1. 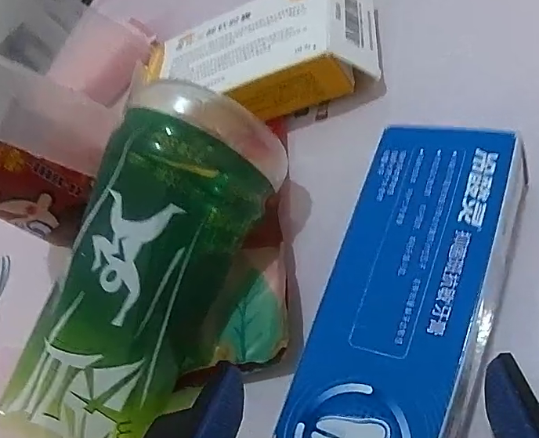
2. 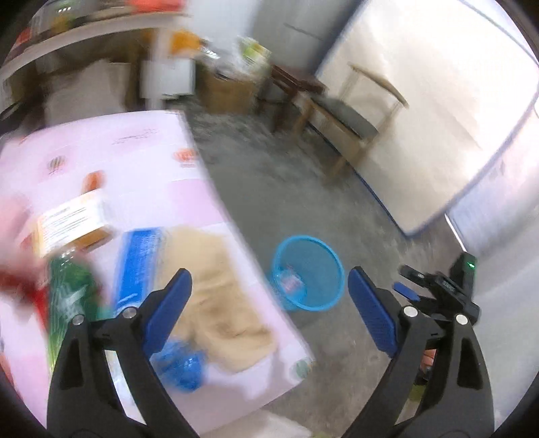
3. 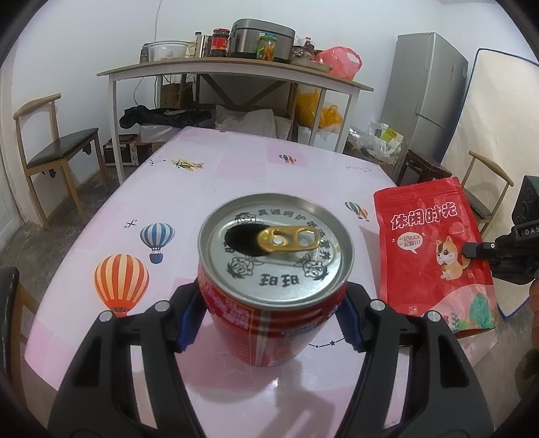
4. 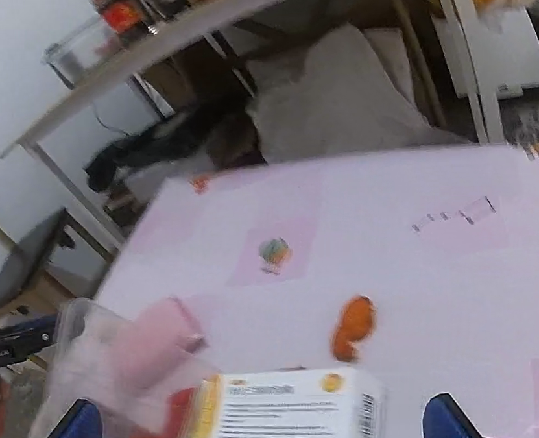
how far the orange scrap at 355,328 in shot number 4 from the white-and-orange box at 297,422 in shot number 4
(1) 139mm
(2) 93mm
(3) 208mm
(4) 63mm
(2) 93mm
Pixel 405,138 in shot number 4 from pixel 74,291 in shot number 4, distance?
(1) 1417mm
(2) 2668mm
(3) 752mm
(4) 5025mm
(1) 1417mm
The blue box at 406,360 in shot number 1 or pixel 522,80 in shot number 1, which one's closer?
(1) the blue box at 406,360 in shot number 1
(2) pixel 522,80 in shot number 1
(1) the blue box at 406,360 in shot number 1
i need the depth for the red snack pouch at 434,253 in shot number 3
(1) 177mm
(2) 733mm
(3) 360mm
(1) 177mm
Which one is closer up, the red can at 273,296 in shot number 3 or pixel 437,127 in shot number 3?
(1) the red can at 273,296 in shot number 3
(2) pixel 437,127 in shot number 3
(1) the red can at 273,296 in shot number 3
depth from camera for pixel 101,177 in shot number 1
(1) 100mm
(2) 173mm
(2) 173mm
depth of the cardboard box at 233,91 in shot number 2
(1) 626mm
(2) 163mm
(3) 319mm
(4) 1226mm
(4) 1226mm
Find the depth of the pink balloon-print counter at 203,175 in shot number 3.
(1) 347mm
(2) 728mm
(1) 347mm
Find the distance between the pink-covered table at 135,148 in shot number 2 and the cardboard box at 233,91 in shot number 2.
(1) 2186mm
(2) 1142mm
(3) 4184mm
(2) 1142mm
